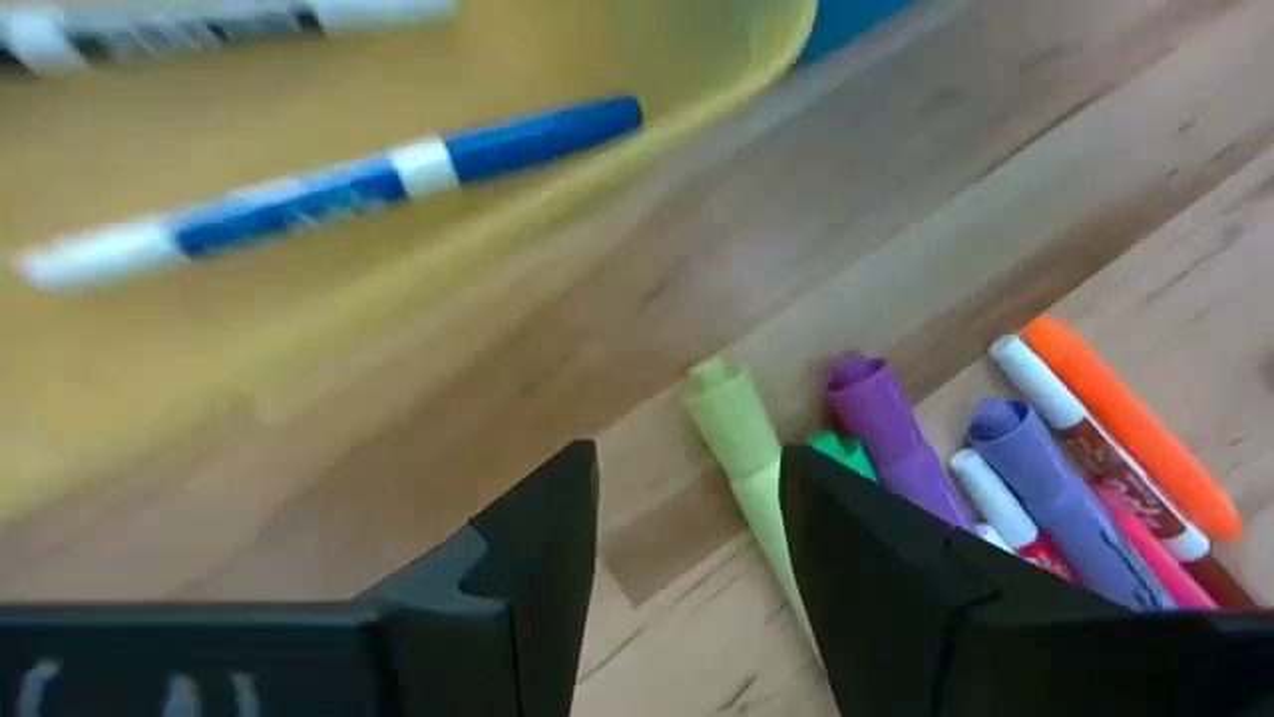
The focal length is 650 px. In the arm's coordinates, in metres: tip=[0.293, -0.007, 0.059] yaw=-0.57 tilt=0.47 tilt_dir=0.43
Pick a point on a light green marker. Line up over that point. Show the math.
Light green marker: pixel (735, 443)
Spot straight below the gripper: (637, 456)
Error right in the image ≈ 0.018 m
Error up in the image ≈ 0.003 m
Image right, in the arm's axes = (cos(yaw), sin(yaw)) = (cos(-0.57), sin(-0.57)) = (0.842, -0.540)
Image up, in the arm's axes = (-sin(yaw), cos(yaw)) = (0.540, 0.842)
Move = error right × image right + error up × image up = 0.018 × (0.842, -0.540) + 0.003 × (0.540, 0.842) = (0.017, -0.007) m
Goal = tip + move = (0.293, -0.007) + (0.017, -0.007) = (0.310, -0.014) m
Length of the move = √(0.017² + (-0.007)²) = 0.018 m
Lined up already (within 0.02 m)? 0.018 < 0.02, so yes
